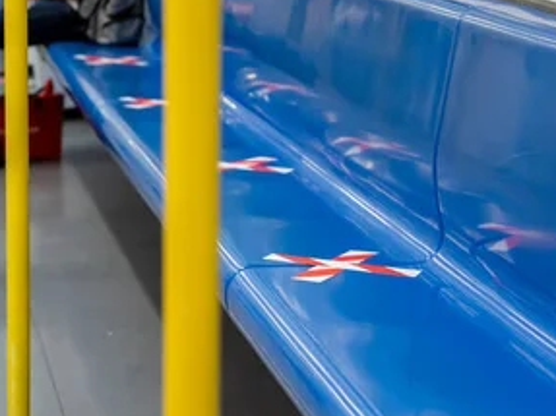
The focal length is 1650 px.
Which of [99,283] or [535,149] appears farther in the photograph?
[99,283]

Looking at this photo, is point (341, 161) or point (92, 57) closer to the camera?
point (341, 161)

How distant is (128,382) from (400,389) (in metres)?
1.68

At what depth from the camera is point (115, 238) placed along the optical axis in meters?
5.42

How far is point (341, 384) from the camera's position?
2359mm

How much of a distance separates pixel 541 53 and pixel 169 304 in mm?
1321

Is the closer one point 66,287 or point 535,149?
point 535,149

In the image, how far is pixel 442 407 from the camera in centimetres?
223

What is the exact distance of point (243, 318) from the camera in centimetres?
292

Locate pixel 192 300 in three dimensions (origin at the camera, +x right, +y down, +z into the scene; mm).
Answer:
(-80, 87, 1554)

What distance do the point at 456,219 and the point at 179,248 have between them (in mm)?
1595

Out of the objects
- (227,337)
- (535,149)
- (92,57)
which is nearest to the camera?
(535,149)

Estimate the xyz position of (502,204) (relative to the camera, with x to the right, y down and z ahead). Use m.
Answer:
(0.39, -0.01, 2.84)

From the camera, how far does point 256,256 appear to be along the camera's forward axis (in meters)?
3.12

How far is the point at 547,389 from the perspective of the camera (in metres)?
2.33

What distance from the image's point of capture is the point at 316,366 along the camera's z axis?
246 centimetres

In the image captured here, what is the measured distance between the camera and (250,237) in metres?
3.28

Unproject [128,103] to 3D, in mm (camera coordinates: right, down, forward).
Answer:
(-461, -323, 5127)

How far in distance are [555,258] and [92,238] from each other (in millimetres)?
2987

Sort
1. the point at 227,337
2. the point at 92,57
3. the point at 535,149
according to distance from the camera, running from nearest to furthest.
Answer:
the point at 535,149 → the point at 227,337 → the point at 92,57

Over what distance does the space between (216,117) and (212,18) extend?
9cm

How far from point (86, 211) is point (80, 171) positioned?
2.51 feet

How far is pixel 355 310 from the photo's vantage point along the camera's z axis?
8.89ft
